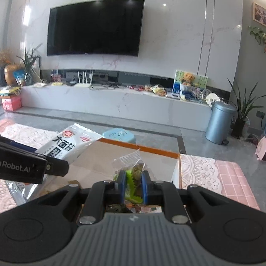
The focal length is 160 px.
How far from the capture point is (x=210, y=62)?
5.000 feet

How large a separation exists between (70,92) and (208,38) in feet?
5.61

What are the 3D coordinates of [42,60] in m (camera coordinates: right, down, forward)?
(-1.264, -1.023, 1.770)

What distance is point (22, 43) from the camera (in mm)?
1640

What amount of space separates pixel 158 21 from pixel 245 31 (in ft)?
3.56

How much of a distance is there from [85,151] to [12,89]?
2072 mm

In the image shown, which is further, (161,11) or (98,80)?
(98,80)

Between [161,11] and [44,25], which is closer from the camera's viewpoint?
[161,11]

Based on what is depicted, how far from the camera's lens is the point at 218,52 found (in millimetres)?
1450

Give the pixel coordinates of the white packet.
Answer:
[69, 142]

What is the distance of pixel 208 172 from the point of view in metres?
0.46

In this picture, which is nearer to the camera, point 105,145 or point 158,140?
point 105,145

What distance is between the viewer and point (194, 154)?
1.27 m

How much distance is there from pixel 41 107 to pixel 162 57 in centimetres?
161.4

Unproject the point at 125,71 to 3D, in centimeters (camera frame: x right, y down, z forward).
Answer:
(-8.9, -71.8, 175.9)

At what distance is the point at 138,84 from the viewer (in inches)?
72.45

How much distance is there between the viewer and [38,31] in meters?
1.54

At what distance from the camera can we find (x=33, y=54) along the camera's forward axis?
5.654 feet
